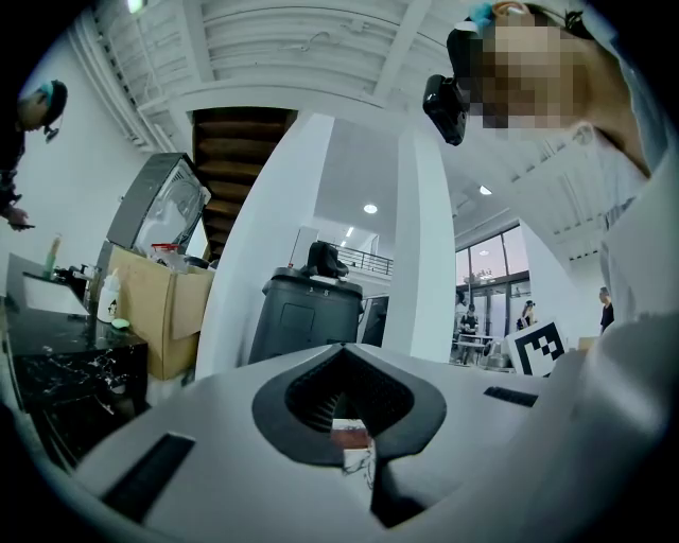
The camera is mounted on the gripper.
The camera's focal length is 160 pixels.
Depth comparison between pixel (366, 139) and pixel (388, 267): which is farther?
pixel (388, 267)

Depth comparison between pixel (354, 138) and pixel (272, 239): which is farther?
pixel (354, 138)

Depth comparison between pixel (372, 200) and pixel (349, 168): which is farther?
pixel (372, 200)

